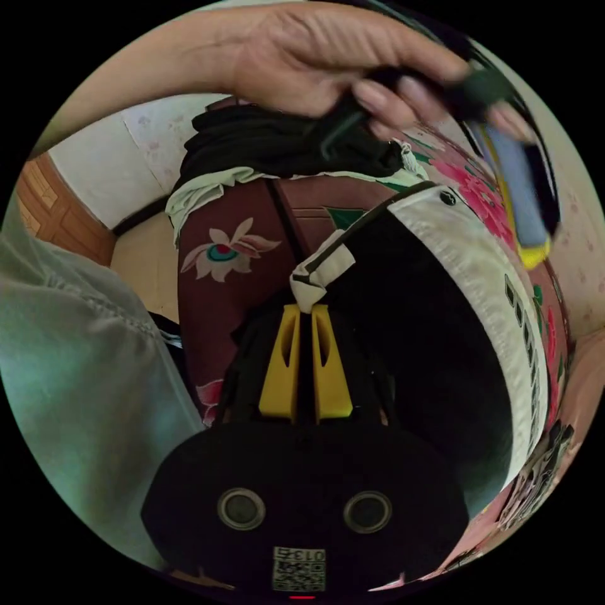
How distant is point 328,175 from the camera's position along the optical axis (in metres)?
0.357

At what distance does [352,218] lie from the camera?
1.017 feet

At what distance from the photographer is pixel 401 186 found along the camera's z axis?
0.373 metres

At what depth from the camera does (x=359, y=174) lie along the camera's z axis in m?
0.351

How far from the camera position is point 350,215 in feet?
1.016
